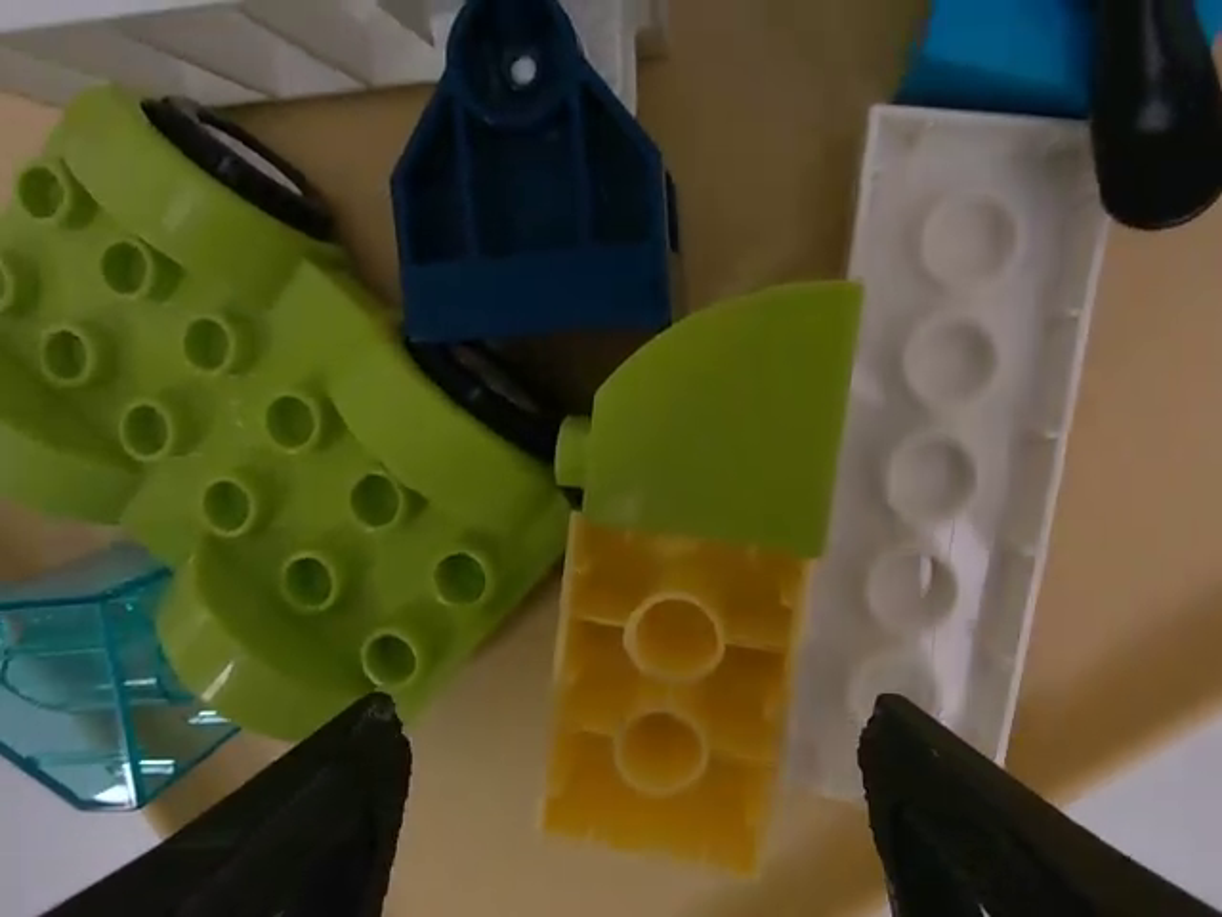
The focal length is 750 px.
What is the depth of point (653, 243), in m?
0.086
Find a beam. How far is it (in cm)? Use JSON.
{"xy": [936, 480], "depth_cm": 10.5}
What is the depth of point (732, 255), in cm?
11.8
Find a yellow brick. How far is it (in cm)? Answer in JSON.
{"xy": [659, 812], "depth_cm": 9.8}
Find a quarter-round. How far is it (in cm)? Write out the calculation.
Pixel: (736, 409)
Edges: (694, 537), (733, 299)
Size in the image = √((733 − 694)² + (537 − 299)²) = 241 px
Physical size ≈ 2.8 cm
Depth = focal length × physical size ÷ size in the image = 750 × 2.8 ÷ 241 = 8.7 cm
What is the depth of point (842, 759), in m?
0.111
